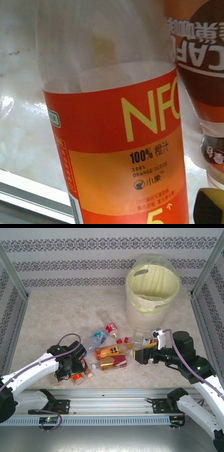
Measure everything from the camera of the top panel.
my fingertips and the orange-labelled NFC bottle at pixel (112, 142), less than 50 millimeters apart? Yes
